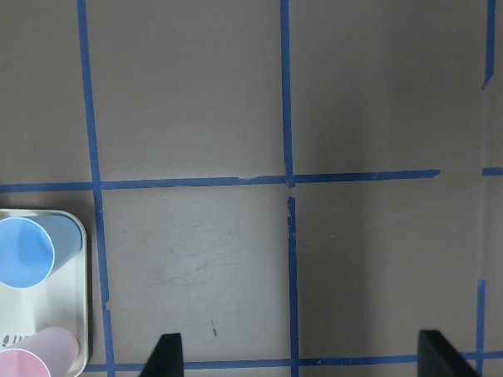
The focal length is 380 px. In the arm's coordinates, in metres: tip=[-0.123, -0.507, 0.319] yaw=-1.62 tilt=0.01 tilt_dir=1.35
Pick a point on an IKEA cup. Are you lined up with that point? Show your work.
IKEA cup: pixel (37, 245)
Where the gripper would land: (280, 220)
Gap right in the image ≈ -0.297 m
Gap up in the image ≈ -0.027 m
Image right, in the arm's axes = (cos(yaw), sin(yaw)) = (cos(-1.62), sin(-1.62)) = (-0.049, -0.999)
Image up, in the arm's axes = (-sin(yaw), cos(yaw)) = (0.999, -0.049)
Move = gap right × image right + gap up × image up = -0.297 × (-0.049, -0.999) + (-0.027) × (0.999, -0.049) = (-0.012, 0.298) m
New position = tip + move = (-0.123, -0.507) + (-0.012, 0.298) = (-0.135, -0.209) m
Distance to move = √((-0.012)² + 0.298²) = 0.298 m
Lined up (within 0.02 m)? 0.298 ≥ 0.02, so no
